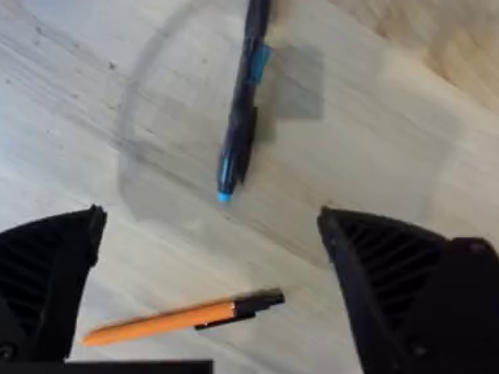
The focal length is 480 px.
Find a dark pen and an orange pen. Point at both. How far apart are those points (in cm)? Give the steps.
Dark pen: pixel (235, 157), depth ≈ 28.5 cm
Orange pen: pixel (209, 314), depth ≈ 32.6 cm
Difference across the image ≈ 10.6 cm
Depth difference = 32.6 - 28.5 = 4.1 cm
Distance = √(difference across the image² + depth difference²) = √(10.6² + 4.1²) = 11.4 cm
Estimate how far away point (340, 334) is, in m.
0.334
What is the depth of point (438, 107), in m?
0.278
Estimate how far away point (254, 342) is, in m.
0.342
